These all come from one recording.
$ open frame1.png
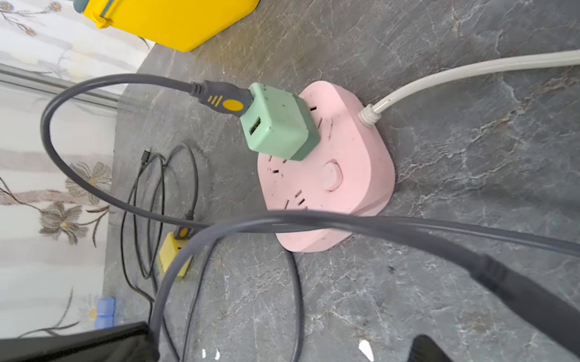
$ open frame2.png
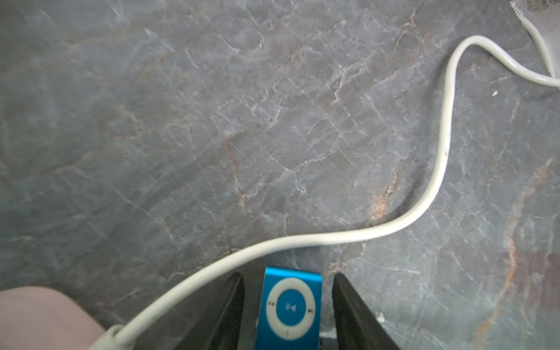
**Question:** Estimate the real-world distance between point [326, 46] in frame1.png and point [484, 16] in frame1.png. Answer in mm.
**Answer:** 117 millimetres

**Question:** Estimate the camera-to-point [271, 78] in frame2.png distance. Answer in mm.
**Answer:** 120 millimetres

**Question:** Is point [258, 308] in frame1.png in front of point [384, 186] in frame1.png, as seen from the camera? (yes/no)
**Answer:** No

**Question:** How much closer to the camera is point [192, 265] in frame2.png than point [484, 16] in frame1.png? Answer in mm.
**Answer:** 96 millimetres

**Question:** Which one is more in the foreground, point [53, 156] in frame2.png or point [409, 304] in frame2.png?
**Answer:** Point [53, 156] in frame2.png

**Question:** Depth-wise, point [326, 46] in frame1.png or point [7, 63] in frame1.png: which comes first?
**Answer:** Point [326, 46] in frame1.png

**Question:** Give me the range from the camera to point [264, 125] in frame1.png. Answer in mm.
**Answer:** 199 millimetres

